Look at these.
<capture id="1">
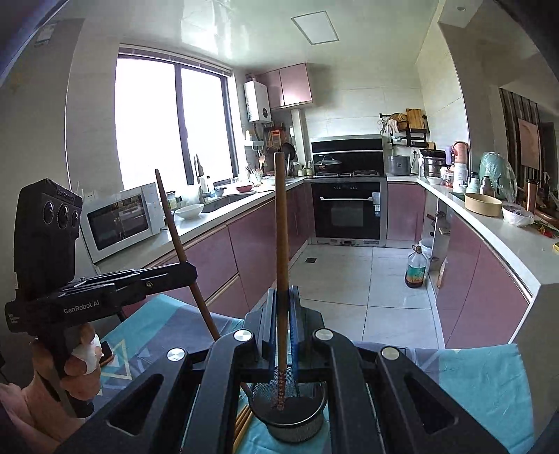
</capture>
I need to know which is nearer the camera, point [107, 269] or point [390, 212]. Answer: Point [107, 269]
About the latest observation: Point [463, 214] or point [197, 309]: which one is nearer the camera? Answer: Point [197, 309]
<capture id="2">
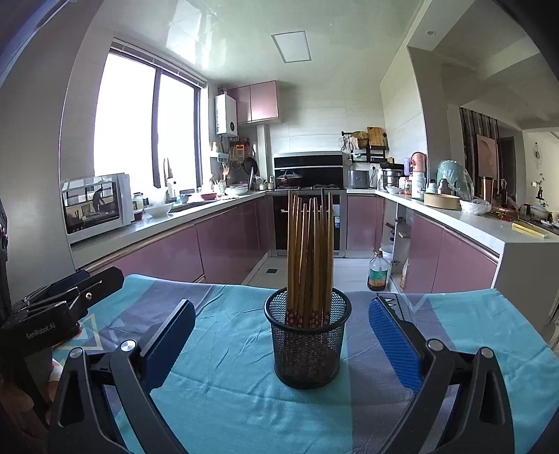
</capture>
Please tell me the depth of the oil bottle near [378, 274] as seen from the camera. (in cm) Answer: 165.3 cm
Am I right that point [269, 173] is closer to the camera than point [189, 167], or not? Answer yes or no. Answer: No
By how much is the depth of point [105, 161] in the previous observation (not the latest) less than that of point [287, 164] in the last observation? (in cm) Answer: 180.9 cm
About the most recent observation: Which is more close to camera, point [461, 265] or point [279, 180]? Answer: Point [461, 265]
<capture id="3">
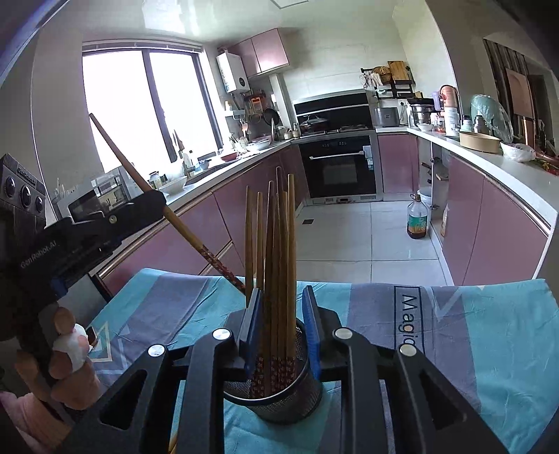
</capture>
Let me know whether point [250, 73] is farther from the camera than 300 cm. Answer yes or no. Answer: No
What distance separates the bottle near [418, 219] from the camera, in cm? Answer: 138.6 cm
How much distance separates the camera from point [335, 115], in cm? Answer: 212.8 cm
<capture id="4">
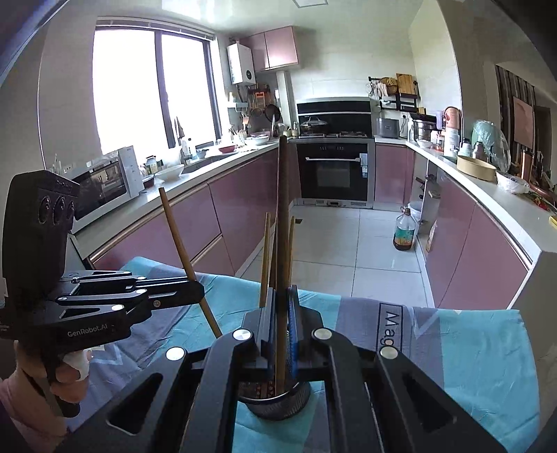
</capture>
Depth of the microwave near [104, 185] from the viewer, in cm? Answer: 65.6 cm
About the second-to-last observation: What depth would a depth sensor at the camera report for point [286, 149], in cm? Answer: 211.9 cm
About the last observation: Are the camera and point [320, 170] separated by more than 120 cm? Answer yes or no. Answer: Yes
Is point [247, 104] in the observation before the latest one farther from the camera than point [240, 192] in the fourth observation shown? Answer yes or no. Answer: Yes
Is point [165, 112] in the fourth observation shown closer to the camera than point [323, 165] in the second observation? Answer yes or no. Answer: Yes
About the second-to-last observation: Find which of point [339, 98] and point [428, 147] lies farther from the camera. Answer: Point [339, 98]
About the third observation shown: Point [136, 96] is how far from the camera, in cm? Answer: 113.0 cm
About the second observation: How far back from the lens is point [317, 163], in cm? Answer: 262.5 cm
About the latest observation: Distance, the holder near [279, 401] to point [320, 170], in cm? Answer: 231.3 cm
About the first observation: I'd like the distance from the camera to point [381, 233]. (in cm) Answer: 220.6 cm
